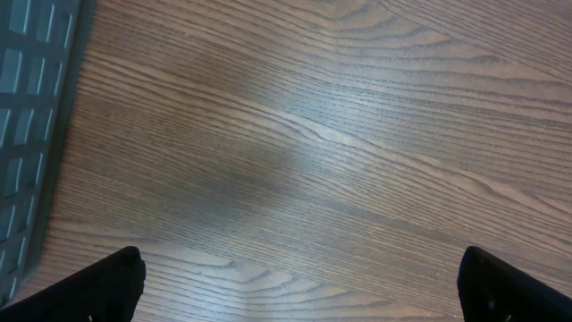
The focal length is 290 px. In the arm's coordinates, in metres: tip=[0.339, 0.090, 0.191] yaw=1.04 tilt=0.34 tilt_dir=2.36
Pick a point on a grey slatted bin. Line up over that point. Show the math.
Grey slatted bin: pixel (45, 25)
Going straight down, the gripper lands at: (269, 171)
Gap right in the picture ≈ -0.150 m
Gap up in the picture ≈ 0.109 m
Picture right, in the arm's axes = (cos(yaw), sin(yaw)) = (cos(1.04), sin(1.04)) = (0.506, 0.862)
Picture up, in the arm's axes = (-sin(yaw), cos(yaw)) = (-0.862, 0.506)
Move = gap right × picture right + gap up × picture up = -0.150 × (0.506, 0.862) + 0.109 × (-0.862, 0.506) = (-0.170, -0.074) m
Goal = tip + move = (0.339, 0.090) + (-0.170, -0.074) = (0.169, 0.016) m
Distance to move = √((-0.170)² + (-0.074)²) = 0.185 m
Already lined up (within 0.02 m)? 0.185 ≥ 0.02, so no
